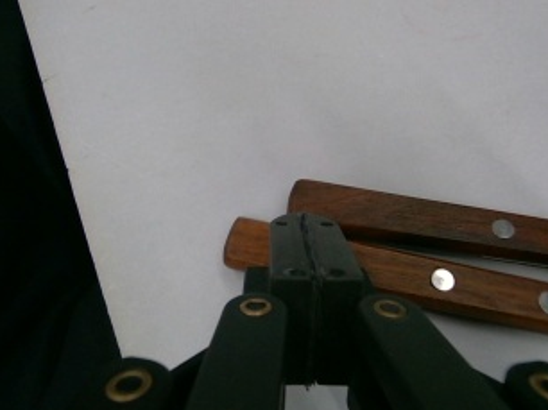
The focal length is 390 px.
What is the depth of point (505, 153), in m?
0.13
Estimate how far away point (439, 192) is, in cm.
12.7
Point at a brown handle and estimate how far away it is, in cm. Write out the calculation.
Position in the image: (378, 217)
Endpoints: (462, 251), (469, 206)
Size in pixels = √((469 - 462)² + (251 - 206)²) = 46 px
Real size ≈ 1.4 cm
Depth = focal length · real size / size in pixels = 390 · 1.4 / 46 = 11.9 cm
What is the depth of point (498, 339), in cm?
10.7
